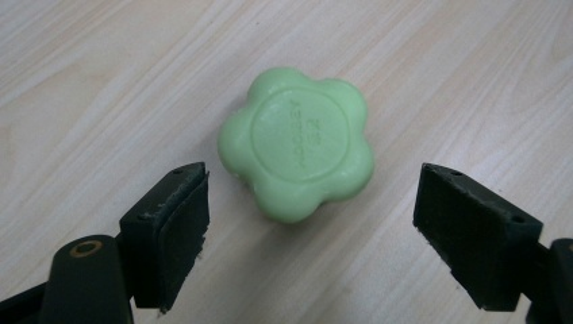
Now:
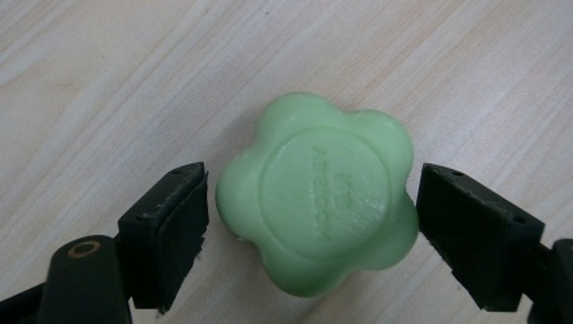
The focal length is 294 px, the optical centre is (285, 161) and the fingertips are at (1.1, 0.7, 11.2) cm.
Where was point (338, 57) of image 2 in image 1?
[313, 54]
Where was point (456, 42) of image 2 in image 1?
[403, 42]
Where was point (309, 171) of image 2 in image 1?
[288, 118]
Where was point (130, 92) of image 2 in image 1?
[149, 81]
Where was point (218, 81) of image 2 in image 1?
[219, 72]
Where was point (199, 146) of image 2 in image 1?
[204, 122]
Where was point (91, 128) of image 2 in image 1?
[116, 110]
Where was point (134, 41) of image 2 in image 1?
[154, 44]
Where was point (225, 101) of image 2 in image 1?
[224, 88]
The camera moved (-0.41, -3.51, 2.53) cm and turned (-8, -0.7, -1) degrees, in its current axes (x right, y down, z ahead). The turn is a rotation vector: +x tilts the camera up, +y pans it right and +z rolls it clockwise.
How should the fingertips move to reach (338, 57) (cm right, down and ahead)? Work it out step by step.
In image 1: (313, 54)
Lens distortion: small
Corrected for the turn = (313, 54) rotated by (8, 0.7, 1) degrees = (321, 5)
Disparity in y = 5 - 57 = -52 px
Pixels from centre = 5 - 161 = -156 px
Depth = (focal length * move down - pixels from centre * move ahead) / disparity = (294 * (-3.51) - (-156) * 2.53) / (-52) = (-1031.94 - (-394.68)) / (-52) = -637.26 / (-52) = 12.3 cm
Right of the camera = (x - centre x) * depth / focal length = (338 - 285) * 12.3 / 294 = 2.2 cm
Down from the camera = (y - centre y) * depth / focal length = (57 - 161) * 12.3 / 294 = -4.4 cm
From the fingertips = (right, down, depth) - fingertips = (2.2, -4.4, 12.3) - (1.1, 0.7, 11.2) = (1.1, -5.1, 1.1) cm
Between the fingers? no
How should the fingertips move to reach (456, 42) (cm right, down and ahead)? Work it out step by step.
In image 1: (403, 42)
Lens distortion: small
Corrected for the turn = (403, 42) rotated by (8, 0.7, 1) degrees = (418, -7)
Disparity in y = -7 - 42 = -49 px
Pixels from centre = -7 - 161 = -168 px
Depth = (focal length * move down - pixels from centre * move ahead) / disparity = (294 * (-3.51) - (-168) * 2.53) / (-49) = (-1031.94 - (-425.04)) / (-49) = -606.9 / (-49) = 12.4 cm
Right of the camera = (x - centre x) * depth / focal length = (456 - 285) * 12.4 / 294 = 7.2 cm
Down from the camera = (y - centre y) * depth / focal length = (42 - 161) * 12.4 / 294 = -5.0 cm
From the fingertips = (right, down, depth) - fingertips = (7.2, -5.0, 12.4) - (1.1, 0.7, 11.2) = (6.1, -5.7, 1.2) cm
Between the fingers? no
